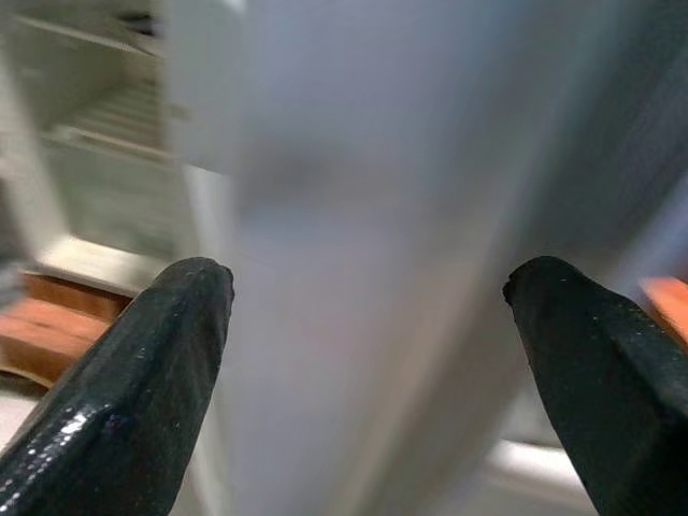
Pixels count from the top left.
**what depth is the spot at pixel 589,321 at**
~7.1 centimetres

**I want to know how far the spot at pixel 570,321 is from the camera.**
~7.6 centimetres

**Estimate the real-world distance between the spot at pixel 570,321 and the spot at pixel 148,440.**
~7.0 centimetres

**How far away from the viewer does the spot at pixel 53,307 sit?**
~87.8 centimetres

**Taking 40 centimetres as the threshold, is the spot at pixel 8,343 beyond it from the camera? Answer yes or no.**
yes

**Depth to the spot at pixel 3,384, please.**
~88.0 centimetres

